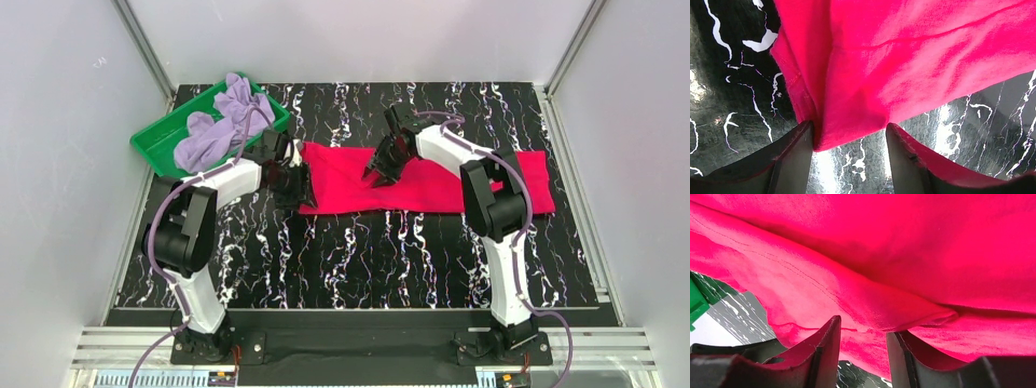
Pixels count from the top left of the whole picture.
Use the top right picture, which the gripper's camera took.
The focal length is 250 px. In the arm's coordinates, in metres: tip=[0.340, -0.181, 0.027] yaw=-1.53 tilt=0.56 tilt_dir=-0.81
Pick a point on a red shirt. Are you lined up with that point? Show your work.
Red shirt: pixel (916, 22)
Spot straight below the gripper: (849, 127)
Error right in the picture ≈ 0.037 m
Error up in the picture ≈ 0.059 m
Picture right, in the arm's axes = (cos(yaw), sin(yaw)) = (cos(-1.53), sin(-1.53)) = (0.041, -0.999)
Picture up, in the arm's axes = (-sin(yaw), cos(yaw)) = (0.999, 0.041)
Move = error right × picture right + error up × picture up = 0.037 × (0.041, -0.999) + 0.059 × (0.999, 0.041) = (0.060, -0.035) m
New position = tip + move = (0.340, -0.181) + (0.060, -0.035) = (0.400, -0.216) m
Distance to move = √(0.060² + (-0.035)²) = 0.069 m
Lined up (within 0.02 m)? 0.069 ≥ 0.02, so no
